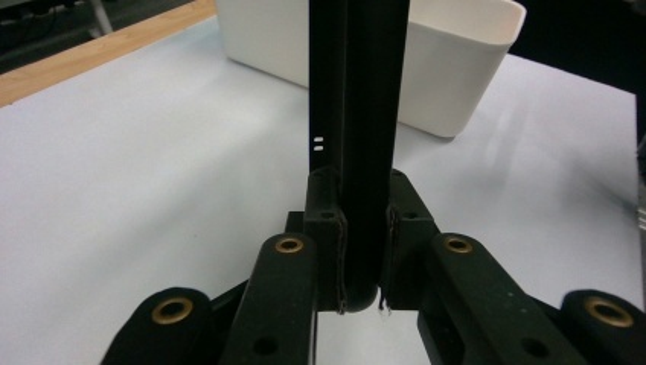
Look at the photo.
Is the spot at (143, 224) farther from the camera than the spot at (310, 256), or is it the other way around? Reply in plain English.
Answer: The spot at (143, 224) is the farther one.
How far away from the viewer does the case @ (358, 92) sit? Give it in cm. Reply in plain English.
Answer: 7.1 cm, roughly.
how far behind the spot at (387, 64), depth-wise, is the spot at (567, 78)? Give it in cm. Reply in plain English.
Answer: Around 32.8 cm, I think.
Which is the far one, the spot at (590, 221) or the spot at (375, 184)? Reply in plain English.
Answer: The spot at (590, 221), by depth.
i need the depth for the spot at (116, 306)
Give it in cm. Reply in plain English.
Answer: Looks like 18.5 cm.
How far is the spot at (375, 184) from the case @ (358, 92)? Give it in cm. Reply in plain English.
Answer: The distance is about 2.3 cm.
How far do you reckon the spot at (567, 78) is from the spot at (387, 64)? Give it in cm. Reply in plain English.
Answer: My estimate is 44.4 cm.
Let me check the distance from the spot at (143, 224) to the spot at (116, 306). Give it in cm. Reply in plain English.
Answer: I get 5.6 cm.
